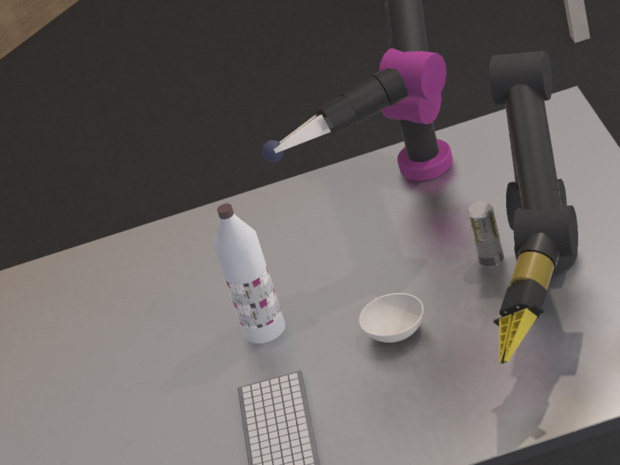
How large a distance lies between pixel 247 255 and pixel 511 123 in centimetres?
57.2

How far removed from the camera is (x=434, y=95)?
11.382 feet

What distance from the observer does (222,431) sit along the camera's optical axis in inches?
132.62

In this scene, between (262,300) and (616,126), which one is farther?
(616,126)

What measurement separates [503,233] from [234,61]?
2751 mm

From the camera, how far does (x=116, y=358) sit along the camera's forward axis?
3630 mm

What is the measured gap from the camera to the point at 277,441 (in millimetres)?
3282

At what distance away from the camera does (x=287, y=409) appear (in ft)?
10.98

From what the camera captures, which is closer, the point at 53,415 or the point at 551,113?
the point at 53,415

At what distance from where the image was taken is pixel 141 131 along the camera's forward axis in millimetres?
6019

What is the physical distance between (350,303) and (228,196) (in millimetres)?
2024

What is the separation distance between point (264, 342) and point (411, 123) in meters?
0.61

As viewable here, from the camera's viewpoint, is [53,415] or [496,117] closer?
[53,415]

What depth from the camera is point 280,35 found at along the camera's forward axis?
632.4cm

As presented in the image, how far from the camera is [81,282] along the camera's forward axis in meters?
3.88

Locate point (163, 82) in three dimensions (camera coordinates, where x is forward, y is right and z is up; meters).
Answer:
(6.254, -0.522, 0.533)

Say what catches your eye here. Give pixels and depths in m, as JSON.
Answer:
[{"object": "can", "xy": [485, 234], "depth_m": 3.521}, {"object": "keyboard", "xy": [278, 421], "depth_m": 3.325}]

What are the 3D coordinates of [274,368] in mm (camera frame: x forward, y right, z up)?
(3482, -70, -269)
